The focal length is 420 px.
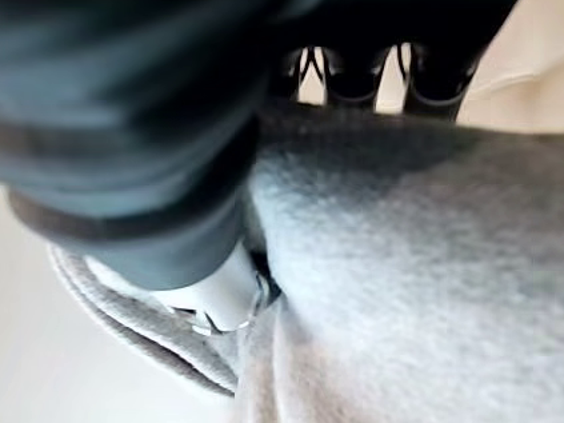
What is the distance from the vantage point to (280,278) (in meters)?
0.10

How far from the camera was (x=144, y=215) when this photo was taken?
6.9 cm

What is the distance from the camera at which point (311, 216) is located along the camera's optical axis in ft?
0.28

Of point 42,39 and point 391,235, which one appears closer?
point 42,39

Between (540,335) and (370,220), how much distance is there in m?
0.03

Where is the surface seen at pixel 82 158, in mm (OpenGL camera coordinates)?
(-28, 8, -60)

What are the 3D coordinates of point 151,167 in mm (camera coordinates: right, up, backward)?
(-19, 6, -63)

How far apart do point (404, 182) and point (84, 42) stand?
0.05m

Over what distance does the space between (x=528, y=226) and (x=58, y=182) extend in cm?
7.1

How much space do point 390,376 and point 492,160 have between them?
0.04 metres

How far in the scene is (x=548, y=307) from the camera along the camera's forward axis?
0.07 metres

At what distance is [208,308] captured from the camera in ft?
0.34

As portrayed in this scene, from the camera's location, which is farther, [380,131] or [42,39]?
[380,131]

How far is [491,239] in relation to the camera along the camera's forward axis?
7.1 cm

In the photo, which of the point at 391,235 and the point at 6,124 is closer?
the point at 6,124

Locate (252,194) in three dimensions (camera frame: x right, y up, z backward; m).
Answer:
(-0.006, 0.003, -0.090)

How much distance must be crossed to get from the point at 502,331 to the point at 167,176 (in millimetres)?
61

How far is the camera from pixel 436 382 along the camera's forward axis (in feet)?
0.26

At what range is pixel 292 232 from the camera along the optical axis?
0.09 metres

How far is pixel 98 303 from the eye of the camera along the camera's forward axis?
0.11m

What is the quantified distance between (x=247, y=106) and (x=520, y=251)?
0.05 m
